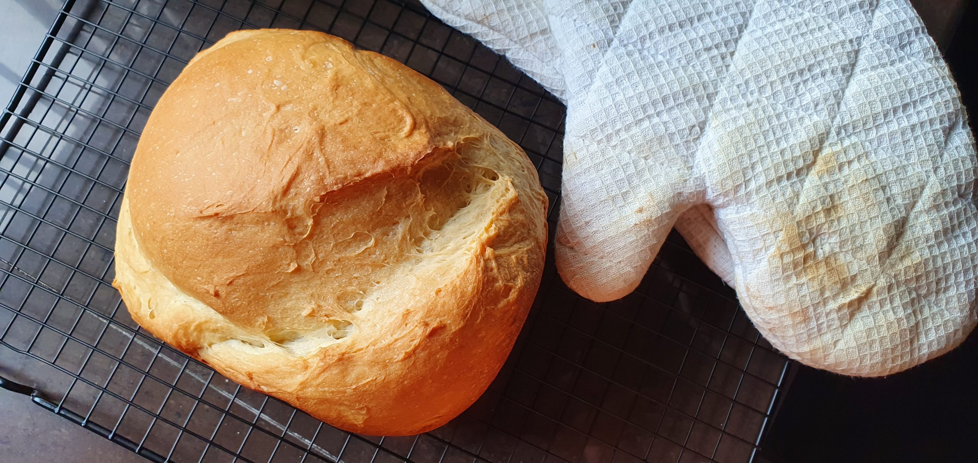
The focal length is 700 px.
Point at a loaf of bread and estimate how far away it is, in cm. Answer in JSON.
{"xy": [332, 232], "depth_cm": 29.9}
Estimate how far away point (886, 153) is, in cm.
34.5
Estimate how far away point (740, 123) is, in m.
0.34
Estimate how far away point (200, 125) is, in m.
0.30
